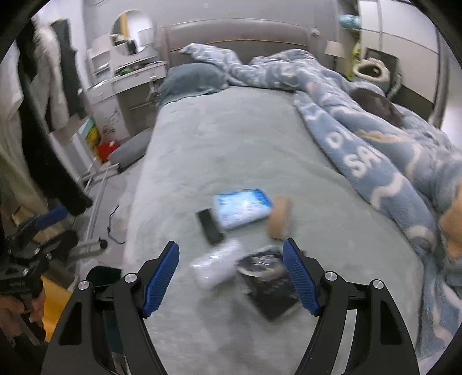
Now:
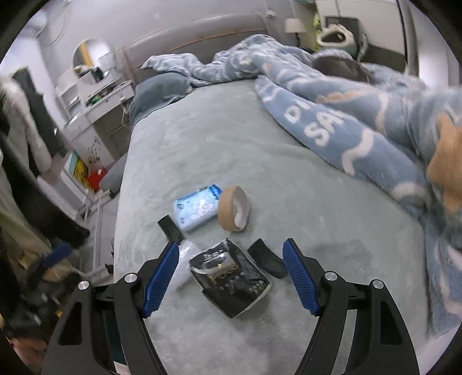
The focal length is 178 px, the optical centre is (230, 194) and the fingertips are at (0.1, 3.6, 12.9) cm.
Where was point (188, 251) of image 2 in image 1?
[233, 250]
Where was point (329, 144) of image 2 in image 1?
[365, 178]
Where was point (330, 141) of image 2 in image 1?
[366, 175]
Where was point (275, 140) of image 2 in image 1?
[314, 160]
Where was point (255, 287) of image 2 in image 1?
[295, 294]
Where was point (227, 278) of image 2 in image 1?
[274, 283]
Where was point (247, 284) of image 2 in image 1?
[289, 291]
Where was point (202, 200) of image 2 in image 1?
[246, 201]
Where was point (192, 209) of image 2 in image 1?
[235, 208]
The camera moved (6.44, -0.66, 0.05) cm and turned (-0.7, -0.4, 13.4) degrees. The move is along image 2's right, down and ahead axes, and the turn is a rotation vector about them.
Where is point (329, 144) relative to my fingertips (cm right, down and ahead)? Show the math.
In image 1: (365, 178)
Lens distortion: too large to triangulate
Depth by eye ~ 23.6 cm
Right of the camera ~ 15.3 cm
Down from the camera ~ -7.6 cm
Offset = (right, down, depth) - fingertips = (15.3, -7.6, 23.6) - (0.1, 3.6, 12.9) = (15.2, -11.2, 10.7) cm
Between the fingers? no
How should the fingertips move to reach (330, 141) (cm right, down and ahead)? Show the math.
In image 1: (366, 175)
Lens distortion: too large to triangulate
Depth by eye ~ 23.4 cm
Right of the camera ~ 15.4 cm
Down from the camera ~ -8.2 cm
Offset = (right, down, depth) - fingertips = (15.4, -8.2, 23.4) - (0.1, 3.6, 12.9) = (15.3, -11.8, 10.5) cm
Between the fingers? no
